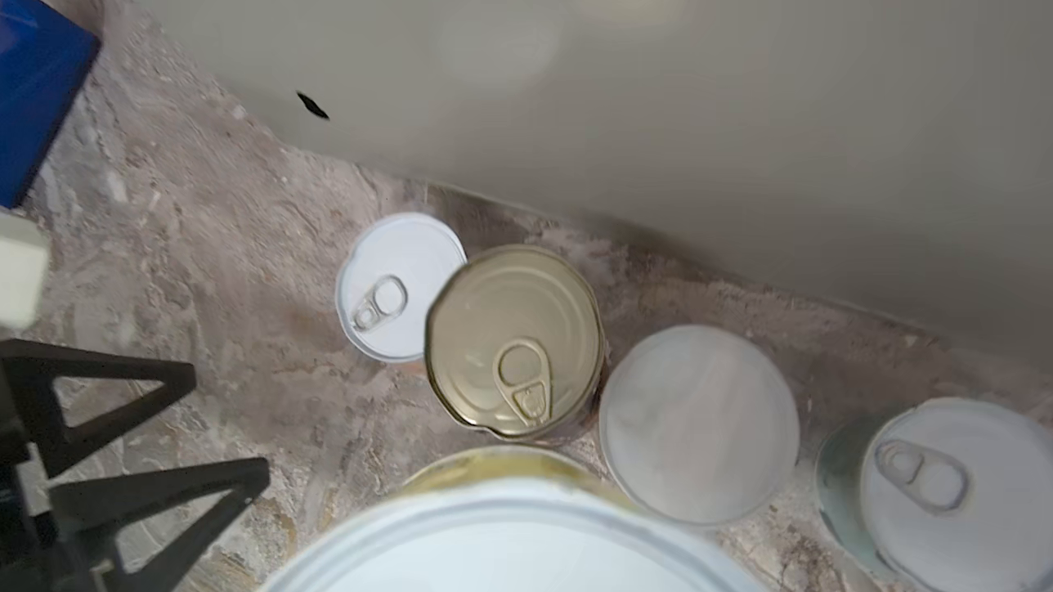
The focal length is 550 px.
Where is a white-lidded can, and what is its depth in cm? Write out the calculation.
Position in the image: (405, 257)
Opposite edges: (364, 352), (425, 214)
Size in the image = √((425 − 364)² + (352 − 214)²) = 151 px
Real size ≈ 7.5 cm
Distance = focal length × real size / size in the image = 550 × 7.5 / 151 = 27.3 cm
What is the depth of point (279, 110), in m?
0.338
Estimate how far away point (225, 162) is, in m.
0.405
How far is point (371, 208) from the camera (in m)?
0.369
